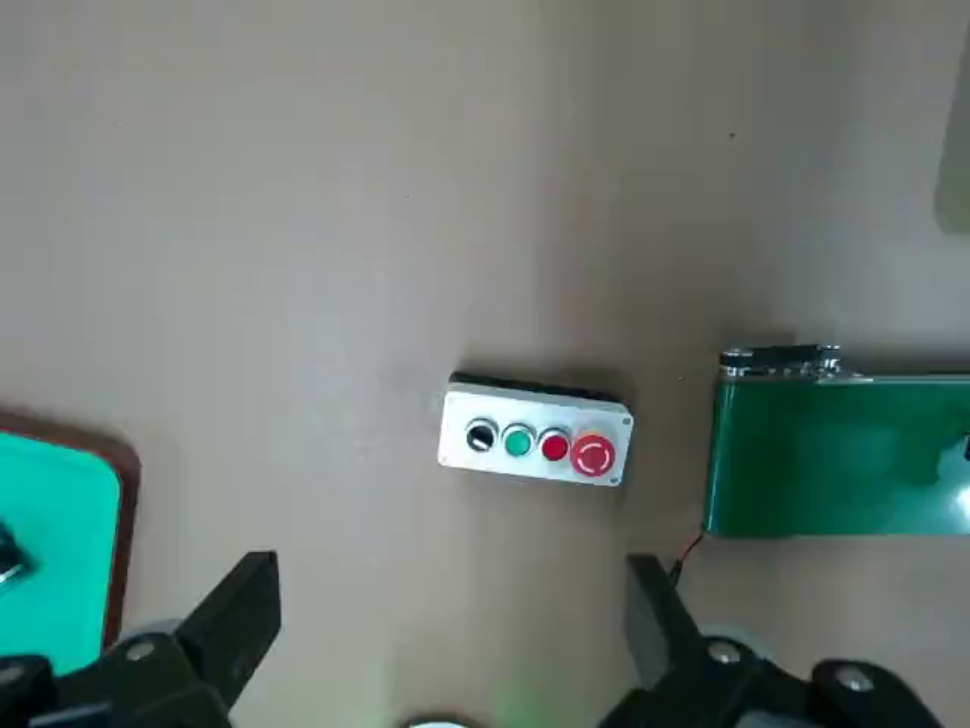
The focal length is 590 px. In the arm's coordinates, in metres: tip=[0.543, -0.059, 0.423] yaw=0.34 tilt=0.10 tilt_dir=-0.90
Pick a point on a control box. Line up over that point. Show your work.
Control box: pixel (534, 443)
Going straight down, the gripper lands at: (471, 327)
Gap right in the image ≈ 0.055 m
Gap up in the image ≈ -0.093 m
Image right, in the arm's axes = (cos(yaw), sin(yaw)) = (cos(0.34), sin(0.34)) = (0.943, 0.333)
Image up, in the arm's axes = (-sin(yaw), cos(yaw)) = (-0.333, 0.943)
Move = gap right · image right + gap up · image up = 0.055 · (0.943, 0.333) + (-0.093) · (-0.333, 0.943) = (0.083, -0.069) m
New position = tip + move = (0.543, -0.059) + (0.083, -0.069) = (0.626, -0.128) m
Length of the move = √(0.083² + (-0.069)²) = 0.108 m
Lined up before moving (within 0.02 m)? 0.108 ≥ 0.02, so no
